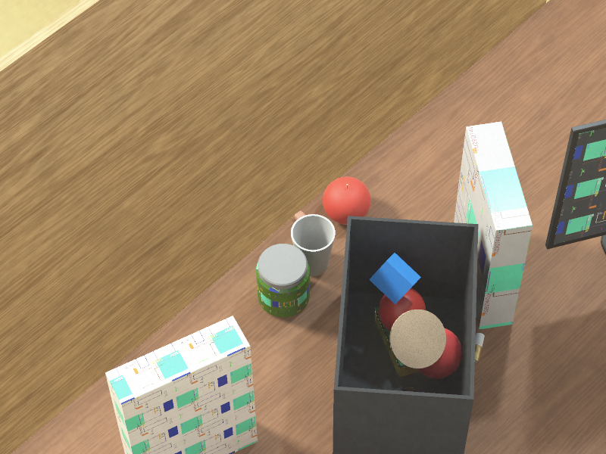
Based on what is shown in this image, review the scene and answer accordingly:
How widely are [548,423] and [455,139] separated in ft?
1.85

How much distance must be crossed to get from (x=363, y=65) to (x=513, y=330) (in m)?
0.87

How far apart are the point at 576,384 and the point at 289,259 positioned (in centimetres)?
49.7

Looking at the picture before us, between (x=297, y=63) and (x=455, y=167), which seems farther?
(x=297, y=63)

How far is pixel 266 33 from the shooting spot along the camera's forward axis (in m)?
2.86

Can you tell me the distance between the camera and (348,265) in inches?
94.83

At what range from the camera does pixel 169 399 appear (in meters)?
2.20

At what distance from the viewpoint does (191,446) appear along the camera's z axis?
2.35 metres

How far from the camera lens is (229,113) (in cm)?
294.1

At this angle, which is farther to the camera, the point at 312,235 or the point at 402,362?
the point at 312,235

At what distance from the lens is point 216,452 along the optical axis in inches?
94.75

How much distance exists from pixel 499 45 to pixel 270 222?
0.72 m

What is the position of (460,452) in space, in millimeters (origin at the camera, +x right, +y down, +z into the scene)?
(240, 342, 2388)

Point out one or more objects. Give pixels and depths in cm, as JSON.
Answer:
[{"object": "jar", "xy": [282, 280], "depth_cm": 248.9}, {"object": "box", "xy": [495, 220], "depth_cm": 231.7}]

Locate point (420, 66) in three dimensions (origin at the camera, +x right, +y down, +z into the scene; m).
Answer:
(0.258, -0.351, 3.449)

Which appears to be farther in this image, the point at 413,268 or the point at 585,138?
the point at 413,268

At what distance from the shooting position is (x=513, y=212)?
232.4cm

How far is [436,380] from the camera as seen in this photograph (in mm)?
2500
